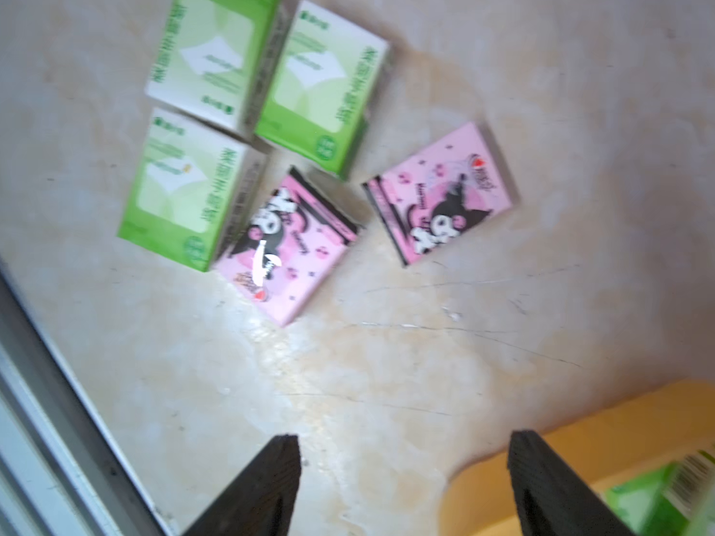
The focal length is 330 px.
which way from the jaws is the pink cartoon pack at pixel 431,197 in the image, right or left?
right
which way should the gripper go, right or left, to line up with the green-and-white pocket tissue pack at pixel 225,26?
left
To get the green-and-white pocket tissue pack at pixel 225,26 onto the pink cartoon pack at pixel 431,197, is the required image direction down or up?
down
